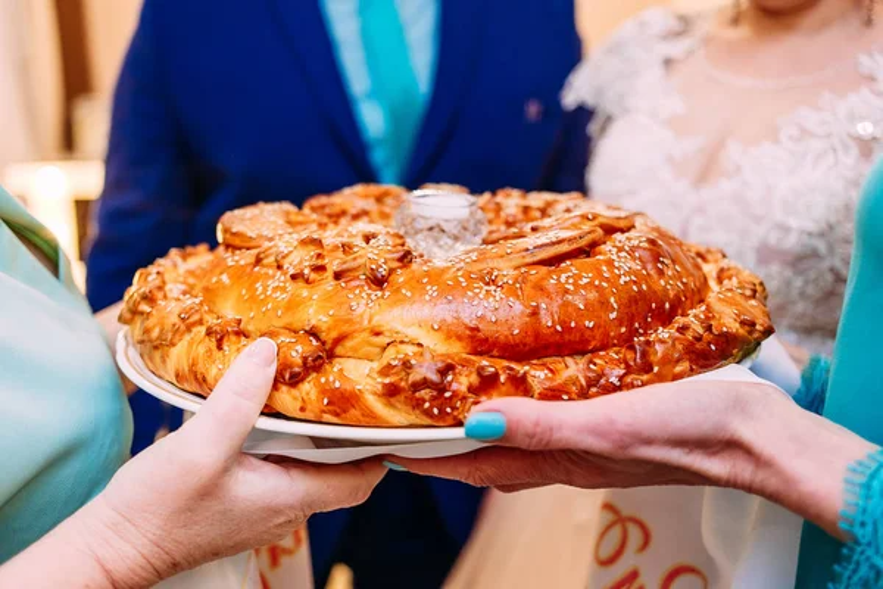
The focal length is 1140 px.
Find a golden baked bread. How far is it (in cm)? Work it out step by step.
Position in the image: (443, 314)
Endpoints: (125, 309), (761, 305)
Size in the image = √((761 − 125)² + (309 − 305)²) = 636 px
Real size ≈ 32.3 cm
Distance = focal length × real size / size in the image = 1140 × 32.3 / 636 = 57.9 cm
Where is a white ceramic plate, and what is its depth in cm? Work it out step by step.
Position in the image: (284, 424)
Endpoints: (116, 362), (748, 367)
Size in the image = √((748 − 116)² + (367 − 362)²) = 632 px
Real size ≈ 29.7 cm
Distance = focal length × real size / size in the image = 1140 × 29.7 / 632 = 53.6 cm
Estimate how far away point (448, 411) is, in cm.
53.6
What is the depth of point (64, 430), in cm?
56.8
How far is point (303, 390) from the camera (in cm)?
54.7
